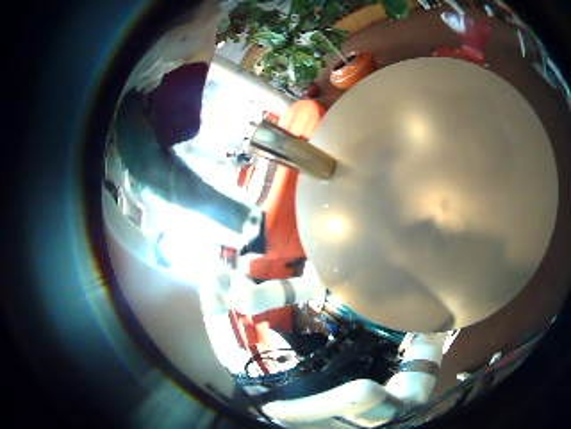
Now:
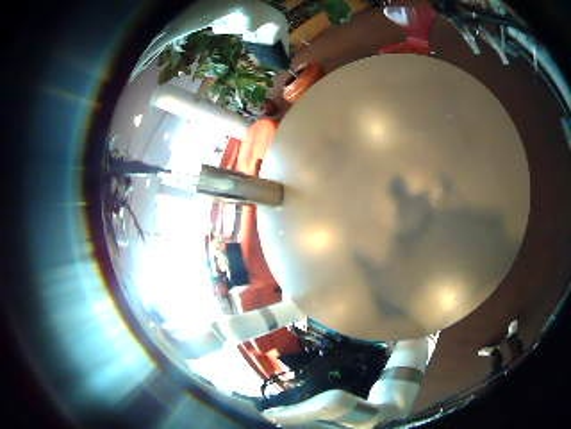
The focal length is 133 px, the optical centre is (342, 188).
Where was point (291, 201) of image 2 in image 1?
[340, 178]
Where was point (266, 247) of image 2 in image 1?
[301, 218]
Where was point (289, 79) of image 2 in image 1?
[339, 64]
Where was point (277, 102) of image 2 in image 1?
[321, 86]
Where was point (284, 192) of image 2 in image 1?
[336, 167]
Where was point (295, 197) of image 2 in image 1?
[345, 175]
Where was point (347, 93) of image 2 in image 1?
[415, 87]
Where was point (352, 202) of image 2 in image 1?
[414, 188]
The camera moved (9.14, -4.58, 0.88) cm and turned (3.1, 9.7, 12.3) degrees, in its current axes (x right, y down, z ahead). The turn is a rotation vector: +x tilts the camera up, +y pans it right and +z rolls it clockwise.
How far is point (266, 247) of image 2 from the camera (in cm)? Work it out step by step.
In image 1: (301, 218)
Lens distortion: too large to triangulate
Depth ≈ 46.0 cm
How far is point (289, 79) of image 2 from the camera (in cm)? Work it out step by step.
In image 1: (339, 64)
Lens distortion: too large to triangulate
Depth ≈ 144.9 cm
